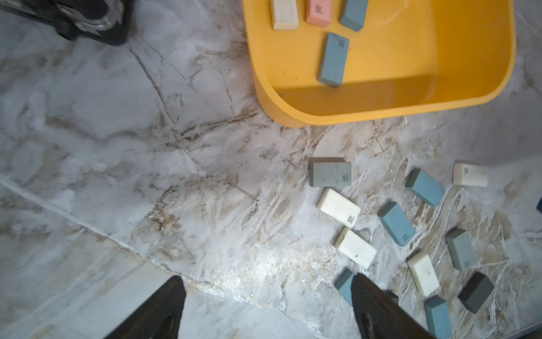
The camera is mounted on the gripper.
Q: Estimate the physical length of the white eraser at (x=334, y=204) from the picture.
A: 4.6 cm.
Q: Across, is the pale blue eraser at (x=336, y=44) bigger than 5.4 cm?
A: Nope.
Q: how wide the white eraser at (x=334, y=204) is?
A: 2.4 cm.
